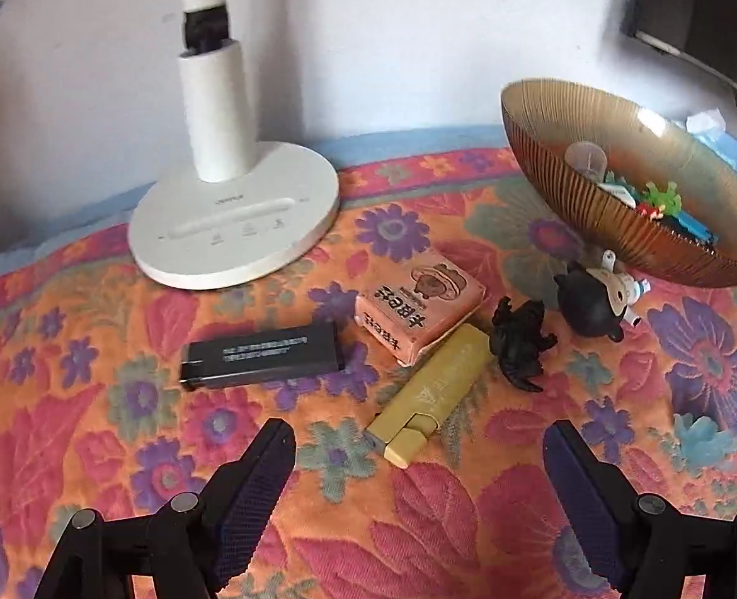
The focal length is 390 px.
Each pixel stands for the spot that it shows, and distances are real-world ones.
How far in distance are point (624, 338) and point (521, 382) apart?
85 millimetres

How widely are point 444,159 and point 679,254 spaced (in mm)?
205

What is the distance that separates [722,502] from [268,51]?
0.457m

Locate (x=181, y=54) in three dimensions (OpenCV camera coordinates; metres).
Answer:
(-0.131, -0.165, 0.201)

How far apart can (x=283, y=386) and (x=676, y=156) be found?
427 millimetres

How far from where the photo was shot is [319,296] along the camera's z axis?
8.36 inches

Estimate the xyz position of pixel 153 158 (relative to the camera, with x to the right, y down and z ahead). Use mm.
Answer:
(-206, -134, 308)

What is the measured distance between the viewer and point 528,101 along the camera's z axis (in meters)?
0.293

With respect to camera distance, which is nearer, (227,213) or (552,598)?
(552,598)

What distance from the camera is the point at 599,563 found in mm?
57

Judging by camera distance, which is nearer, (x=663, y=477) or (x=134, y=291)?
(x=663, y=477)

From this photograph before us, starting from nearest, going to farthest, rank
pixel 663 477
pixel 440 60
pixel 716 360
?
pixel 663 477, pixel 716 360, pixel 440 60

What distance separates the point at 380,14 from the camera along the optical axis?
28.0 centimetres

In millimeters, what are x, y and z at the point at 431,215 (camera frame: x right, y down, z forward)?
(44, -60, 265)

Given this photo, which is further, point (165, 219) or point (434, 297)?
point (165, 219)

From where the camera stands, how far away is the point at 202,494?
0.074 meters

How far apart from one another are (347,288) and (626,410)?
16.8 centimetres

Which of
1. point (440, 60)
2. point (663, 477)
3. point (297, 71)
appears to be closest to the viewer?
point (663, 477)

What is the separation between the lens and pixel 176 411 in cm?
16.7

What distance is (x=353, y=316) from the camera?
0.204 meters

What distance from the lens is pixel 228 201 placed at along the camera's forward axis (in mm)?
251

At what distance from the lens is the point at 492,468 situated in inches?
5.88

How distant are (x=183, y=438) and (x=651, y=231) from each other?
256 mm
